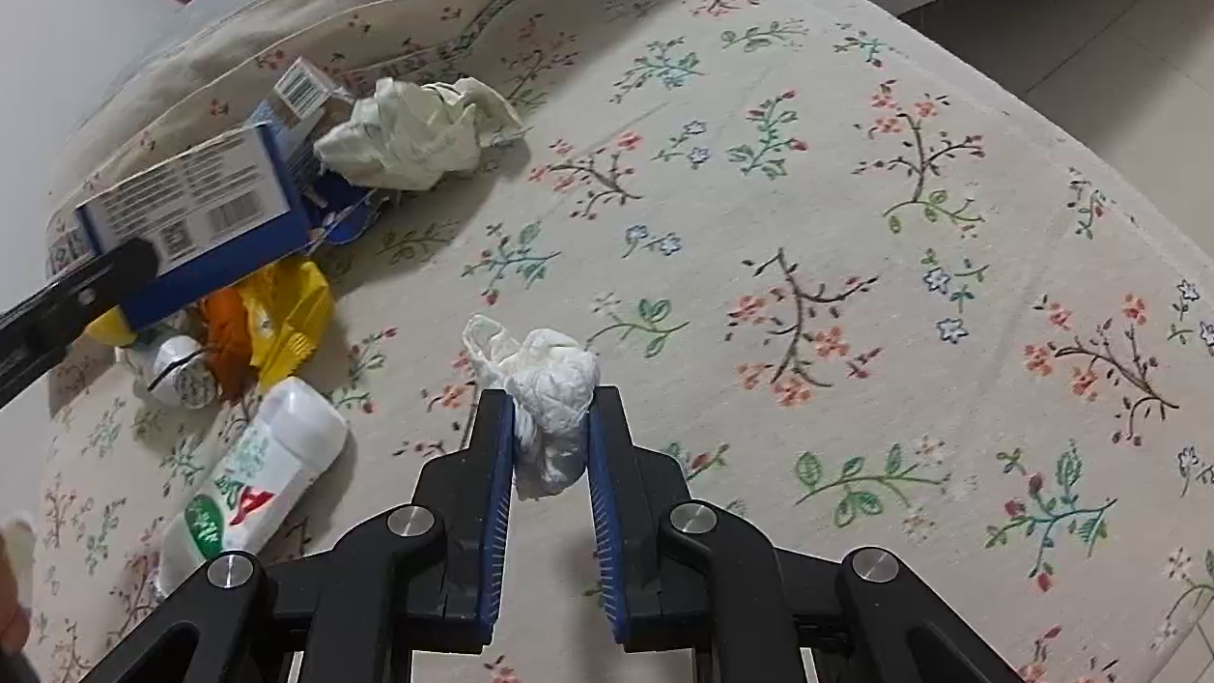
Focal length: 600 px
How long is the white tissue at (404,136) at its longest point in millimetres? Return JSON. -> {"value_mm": 95}
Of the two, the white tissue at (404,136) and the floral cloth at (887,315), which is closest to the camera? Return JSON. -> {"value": "floral cloth"}
